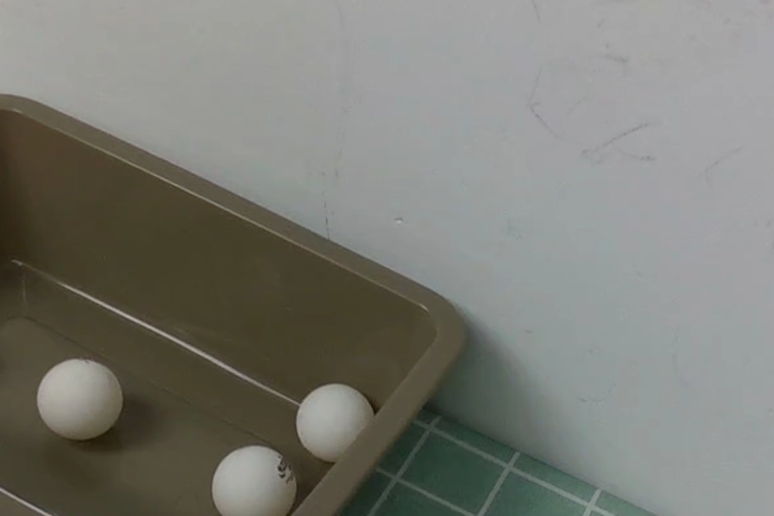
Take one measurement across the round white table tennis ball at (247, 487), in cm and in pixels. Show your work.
True size ≈ 4.0 cm
Edges: (211, 487), (296, 487)
Apparent size = 296 - 211 = 85 px
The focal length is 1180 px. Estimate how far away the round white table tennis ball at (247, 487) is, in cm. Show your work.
Depth = focal length × true size / apparent size = 1180 × 4.0 / 85 = 55.5 cm
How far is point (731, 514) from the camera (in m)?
0.61
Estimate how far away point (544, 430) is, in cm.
62.9
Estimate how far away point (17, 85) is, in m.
0.65
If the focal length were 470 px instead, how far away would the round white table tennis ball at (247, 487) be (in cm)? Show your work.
Depth = focal length × true size / apparent size = 470 × 4.0 / 85 = 22.1 cm
